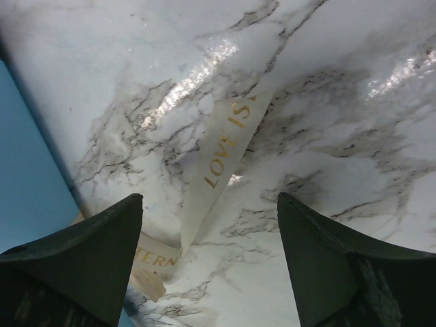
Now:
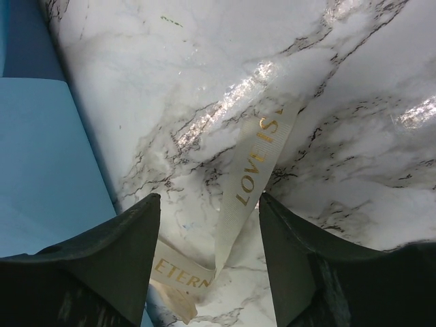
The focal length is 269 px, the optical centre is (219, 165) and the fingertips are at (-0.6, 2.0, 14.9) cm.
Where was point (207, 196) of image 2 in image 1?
[167, 176]
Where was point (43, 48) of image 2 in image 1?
out of view
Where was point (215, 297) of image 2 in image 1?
[182, 274]
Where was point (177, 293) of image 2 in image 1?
[144, 274]
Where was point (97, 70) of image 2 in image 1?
[38, 47]
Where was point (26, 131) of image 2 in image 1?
out of view
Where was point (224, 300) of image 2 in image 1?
[191, 276]
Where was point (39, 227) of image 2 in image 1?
out of view
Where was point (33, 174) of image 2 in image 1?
out of view
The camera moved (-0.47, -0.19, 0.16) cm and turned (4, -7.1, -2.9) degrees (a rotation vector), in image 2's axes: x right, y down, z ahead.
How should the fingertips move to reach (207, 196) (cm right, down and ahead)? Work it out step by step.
Match in image 1: (167, 176)
Lens distortion: small
With the camera's turn undone = (167, 176) rotated by (-4, 7.1, 2.9) degrees = (200, 193)
Disparity in x = 200 − 207 = -7 px, too small to triangulate
Depth ≈ 16.9 cm
Right of the camera = (x − centre x) × depth ÷ focal length = (207 − 219) × 16.9 ÷ 269 = -0.8 cm
Down from the camera = (y − centre y) × depth ÷ focal length = (196 − 165) × 16.9 ÷ 269 = 1.9 cm
From the fingertips = (right, down, depth) − fingertips = (-0.8, 1.9, 16.9) − (-0.6, 2.0, 14.9) = (-0.2, -0.1, 2.0) cm
Would the fingertips close on that exact spot? maybe
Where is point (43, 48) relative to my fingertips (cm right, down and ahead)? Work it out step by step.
Match in image 1: out of view, so can't triangulate
Depth ≈ 15.7 cm
Right of the camera ≈ -10.5 cm
Down from the camera ≈ -6.9 cm
From the fingertips = (right, down, depth) − fingertips = (-10.5, -6.9, 15.7) − (-0.6, 2.0, 14.9) = (-9.9, -8.9, 0.8) cm
Would the fingertips close on that exact spot? no
